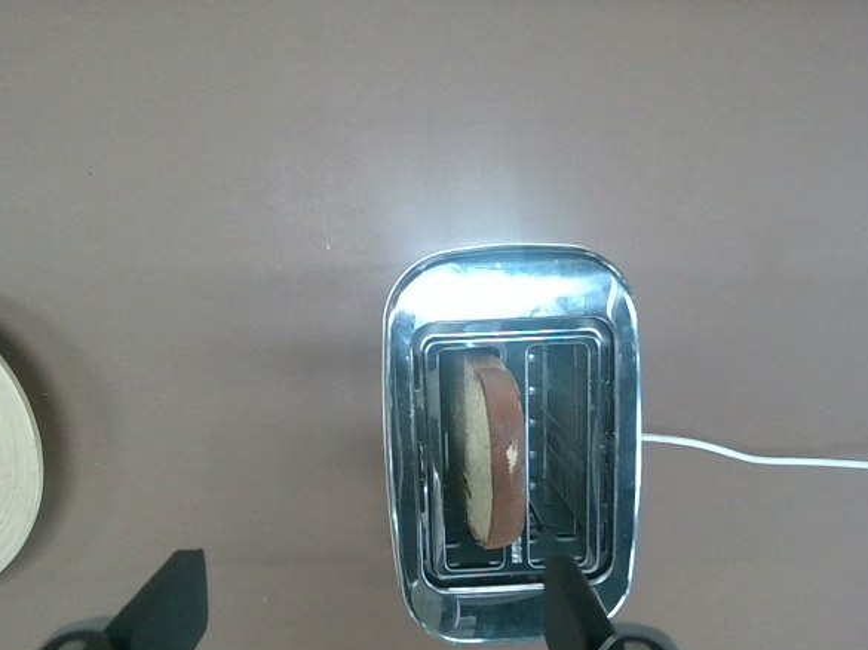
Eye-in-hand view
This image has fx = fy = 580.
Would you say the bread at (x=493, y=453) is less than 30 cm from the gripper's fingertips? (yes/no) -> Yes.
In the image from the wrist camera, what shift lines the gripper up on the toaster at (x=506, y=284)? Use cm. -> Right: 6.2 cm, up: 8.2 cm.
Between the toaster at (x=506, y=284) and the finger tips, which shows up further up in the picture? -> The toaster at (x=506, y=284).
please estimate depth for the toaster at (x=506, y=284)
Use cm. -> 32.8 cm.
